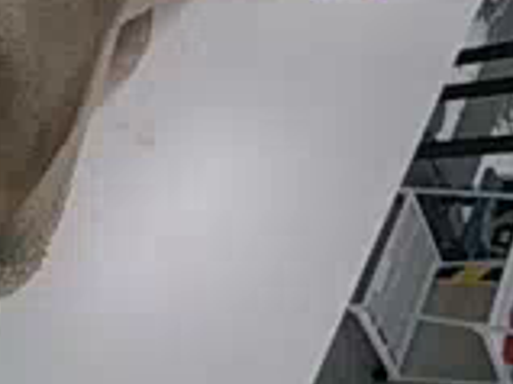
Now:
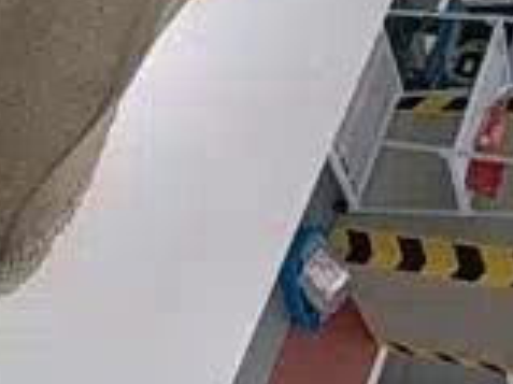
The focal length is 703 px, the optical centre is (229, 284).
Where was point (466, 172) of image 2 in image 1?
[503, 347]
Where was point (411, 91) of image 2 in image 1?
[449, 262]
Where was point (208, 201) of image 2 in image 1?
out of view
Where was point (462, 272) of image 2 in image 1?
out of view
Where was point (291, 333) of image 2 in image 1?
out of view
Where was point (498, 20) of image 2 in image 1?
out of view
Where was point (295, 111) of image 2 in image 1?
[272, 359]
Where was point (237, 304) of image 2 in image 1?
out of view
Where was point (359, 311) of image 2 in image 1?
out of view
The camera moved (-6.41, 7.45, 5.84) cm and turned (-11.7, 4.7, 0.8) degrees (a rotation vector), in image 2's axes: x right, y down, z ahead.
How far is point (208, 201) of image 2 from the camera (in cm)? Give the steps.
In image 1: out of view, so can't triangulate
Estimated depth ≈ 46.9 cm
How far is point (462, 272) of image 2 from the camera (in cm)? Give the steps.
In image 1: out of view, so can't triangulate
Estimated depth ≈ 225.1 cm
